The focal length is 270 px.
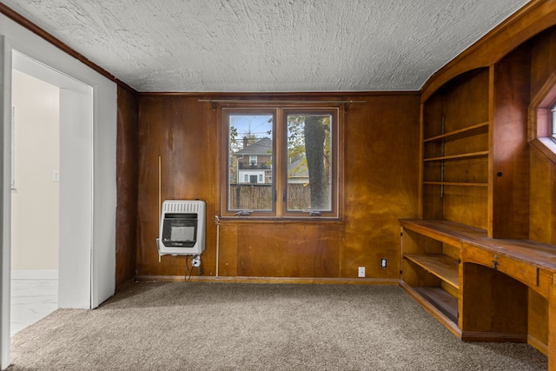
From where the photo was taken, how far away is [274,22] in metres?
1.83

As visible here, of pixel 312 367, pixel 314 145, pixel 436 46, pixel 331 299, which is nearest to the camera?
pixel 312 367

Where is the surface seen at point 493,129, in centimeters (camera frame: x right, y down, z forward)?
(161, -42, 198)

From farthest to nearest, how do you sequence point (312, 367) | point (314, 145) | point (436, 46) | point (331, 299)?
1. point (314, 145)
2. point (331, 299)
3. point (436, 46)
4. point (312, 367)

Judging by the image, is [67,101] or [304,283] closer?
[67,101]

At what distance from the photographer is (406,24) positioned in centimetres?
184

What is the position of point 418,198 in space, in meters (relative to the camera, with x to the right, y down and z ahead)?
(1.64, 0.15, 3.09)

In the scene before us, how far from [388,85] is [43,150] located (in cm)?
408

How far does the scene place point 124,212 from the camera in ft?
9.78

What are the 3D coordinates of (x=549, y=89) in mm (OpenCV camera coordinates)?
(1846, -656, 1803)

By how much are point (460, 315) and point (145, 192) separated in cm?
337

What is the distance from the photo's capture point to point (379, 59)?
2359 mm

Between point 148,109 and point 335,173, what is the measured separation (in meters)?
2.39

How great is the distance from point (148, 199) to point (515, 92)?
3656mm

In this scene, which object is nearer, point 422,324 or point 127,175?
point 422,324

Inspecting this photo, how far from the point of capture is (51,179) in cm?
316

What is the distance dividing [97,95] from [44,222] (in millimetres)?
1804

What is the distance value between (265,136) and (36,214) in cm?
288

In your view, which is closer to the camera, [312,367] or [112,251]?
[312,367]

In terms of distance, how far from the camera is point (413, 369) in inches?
67.2

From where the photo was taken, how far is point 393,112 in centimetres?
312

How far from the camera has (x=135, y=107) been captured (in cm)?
316

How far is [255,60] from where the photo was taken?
2379 millimetres
